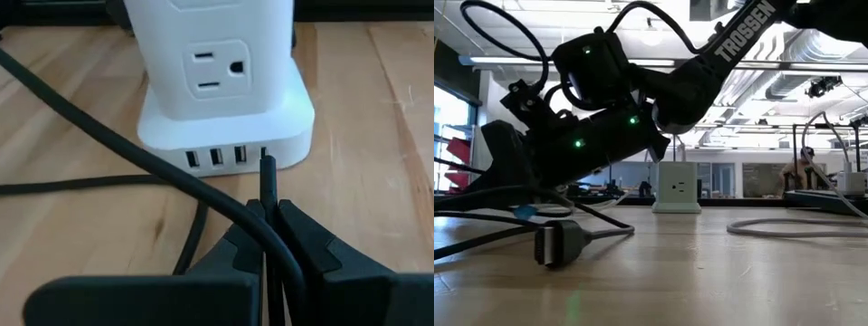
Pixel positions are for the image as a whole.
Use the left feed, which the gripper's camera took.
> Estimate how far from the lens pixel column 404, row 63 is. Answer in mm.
roughly 193 millimeters
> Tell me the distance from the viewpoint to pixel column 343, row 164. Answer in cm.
roughly 13.8 centimeters
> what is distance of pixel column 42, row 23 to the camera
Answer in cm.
roughly 31.1 centimeters
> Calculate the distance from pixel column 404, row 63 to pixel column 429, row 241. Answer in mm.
roughly 141 millimeters
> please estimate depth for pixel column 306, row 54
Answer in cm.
roughly 21.7 centimeters
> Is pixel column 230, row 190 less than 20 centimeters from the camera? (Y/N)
Y
